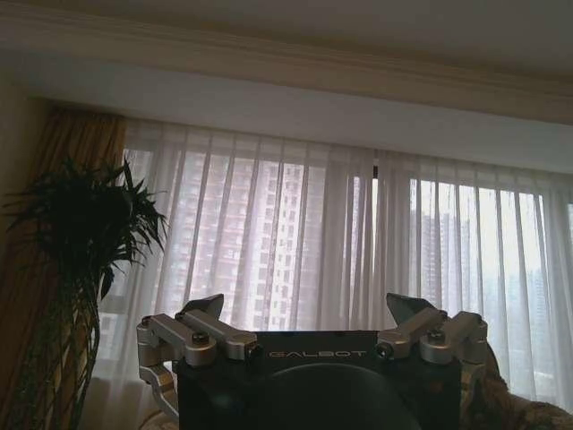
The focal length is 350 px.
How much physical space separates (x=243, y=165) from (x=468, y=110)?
1.581 meters

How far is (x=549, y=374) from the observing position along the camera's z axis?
2.638 meters

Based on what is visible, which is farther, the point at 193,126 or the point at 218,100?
the point at 193,126

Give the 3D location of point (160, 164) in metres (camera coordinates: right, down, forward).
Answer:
(-0.992, -0.426, 2.718)

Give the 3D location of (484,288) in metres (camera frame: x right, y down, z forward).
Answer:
(1.528, 0.543, 2.748)

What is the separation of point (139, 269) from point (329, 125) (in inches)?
66.11

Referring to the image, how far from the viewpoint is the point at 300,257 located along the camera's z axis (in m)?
2.639

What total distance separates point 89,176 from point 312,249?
1541 mm

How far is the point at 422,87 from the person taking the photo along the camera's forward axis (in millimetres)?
2000

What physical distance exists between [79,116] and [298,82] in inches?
66.91

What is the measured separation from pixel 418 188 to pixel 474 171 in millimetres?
543

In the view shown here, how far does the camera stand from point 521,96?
204.5cm

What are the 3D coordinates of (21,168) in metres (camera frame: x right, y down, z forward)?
(-1.792, -0.338, 2.333)

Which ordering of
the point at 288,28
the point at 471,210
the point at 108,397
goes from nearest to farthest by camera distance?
1. the point at 288,28
2. the point at 108,397
3. the point at 471,210

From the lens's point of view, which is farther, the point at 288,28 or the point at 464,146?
the point at 464,146

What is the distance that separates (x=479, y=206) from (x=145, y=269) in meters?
2.675

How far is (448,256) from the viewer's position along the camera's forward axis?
2.790m

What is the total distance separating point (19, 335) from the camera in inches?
85.95

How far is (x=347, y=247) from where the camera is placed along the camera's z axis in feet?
8.867

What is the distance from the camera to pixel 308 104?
213.1cm

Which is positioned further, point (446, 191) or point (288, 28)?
point (446, 191)

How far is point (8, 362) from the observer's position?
214.1cm

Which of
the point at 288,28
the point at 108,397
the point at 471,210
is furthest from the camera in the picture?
the point at 471,210
